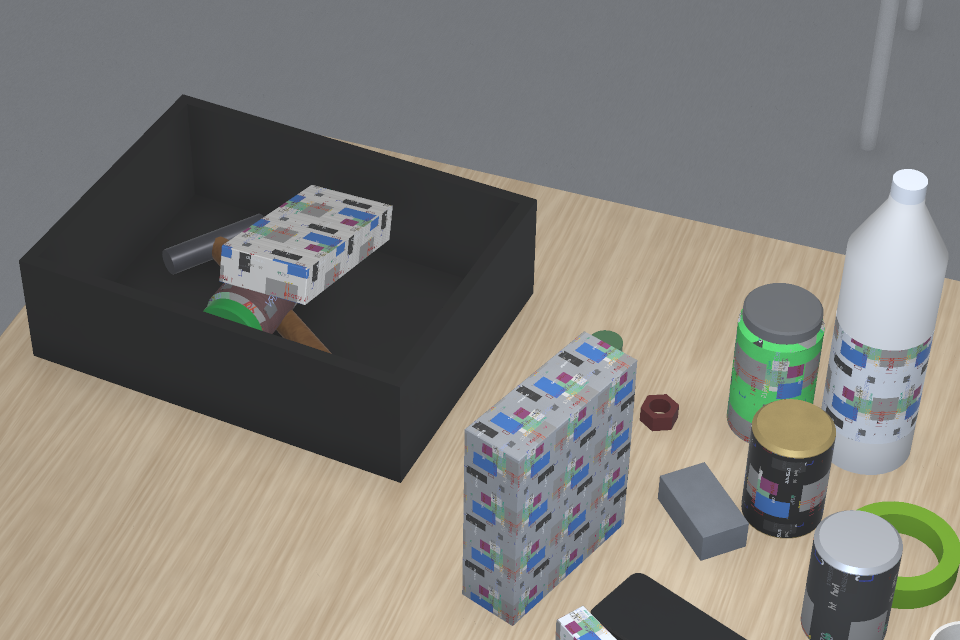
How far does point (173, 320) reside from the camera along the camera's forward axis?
206.9 centimetres

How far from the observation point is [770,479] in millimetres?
1977

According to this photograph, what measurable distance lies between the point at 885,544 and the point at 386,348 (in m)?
0.566

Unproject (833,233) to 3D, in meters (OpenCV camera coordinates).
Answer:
(0.561, -0.137, 3.569)

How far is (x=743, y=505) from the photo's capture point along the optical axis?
203.4 cm

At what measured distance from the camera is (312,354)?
79.57 inches

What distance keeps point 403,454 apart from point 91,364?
332 millimetres

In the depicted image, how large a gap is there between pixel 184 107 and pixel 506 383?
45.0cm

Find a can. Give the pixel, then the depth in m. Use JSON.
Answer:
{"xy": [788, 468], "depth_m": 1.960}

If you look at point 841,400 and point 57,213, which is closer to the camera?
point 841,400

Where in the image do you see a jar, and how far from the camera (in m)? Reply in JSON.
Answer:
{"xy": [774, 352], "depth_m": 2.025}

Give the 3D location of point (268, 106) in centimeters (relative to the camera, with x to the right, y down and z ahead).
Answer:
(-35.8, -36.1, 380.4)

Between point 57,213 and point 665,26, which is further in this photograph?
point 665,26

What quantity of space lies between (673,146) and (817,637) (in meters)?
1.904

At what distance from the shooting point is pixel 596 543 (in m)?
2.003

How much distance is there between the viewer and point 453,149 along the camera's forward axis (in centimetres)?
372.1

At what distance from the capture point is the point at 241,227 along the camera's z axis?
230.2cm

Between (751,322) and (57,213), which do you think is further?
(57,213)

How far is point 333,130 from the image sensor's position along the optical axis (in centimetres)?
375.6
